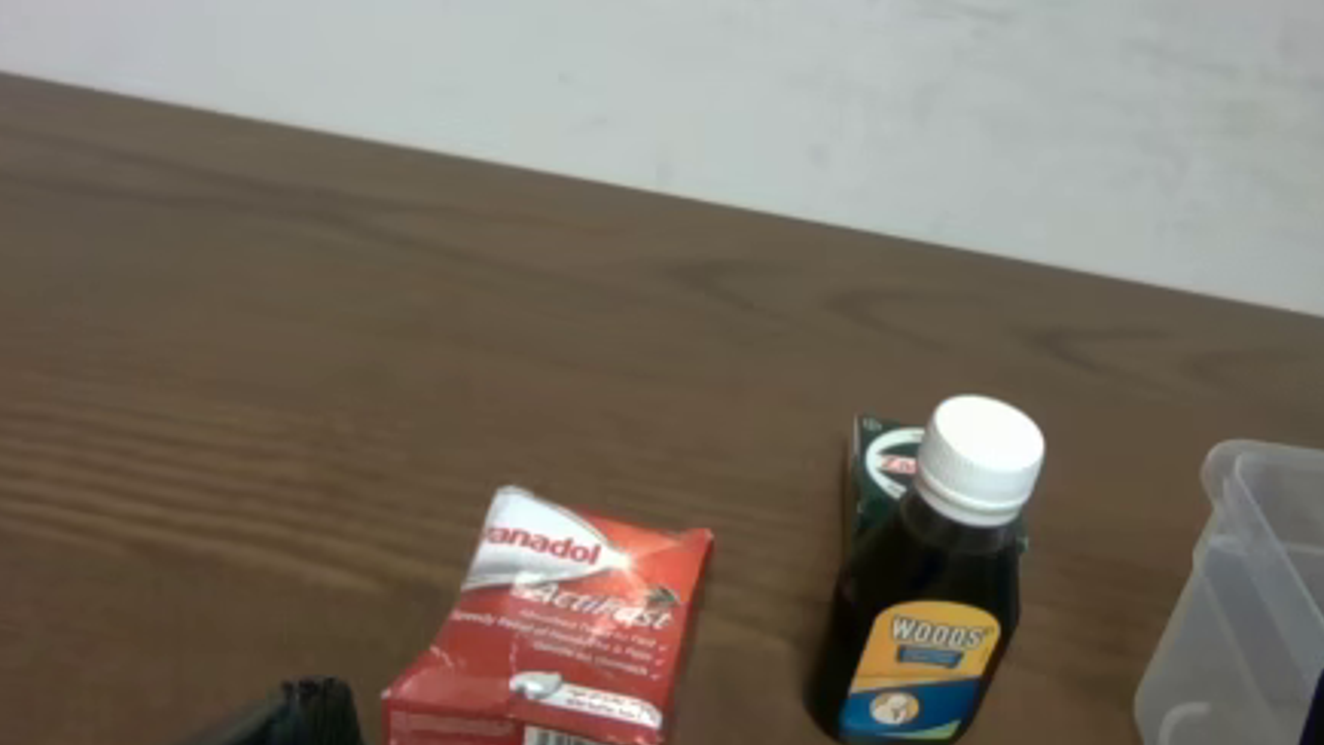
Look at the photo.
If a grasp were aimed at the exact centre of this view, on which side of the gripper would the dark bottle at <928, 584> be, right or left? -> Right.
Of the two upright gridlines in a rule-of-thirds overlay, which one, right or left, is closer to the white cap at <980, 450>? -> Right.
With scissors working down from the picture's top, which of the dark bottle at <928, 584> or the white cap at <980, 450> do they reach first? -> The white cap.
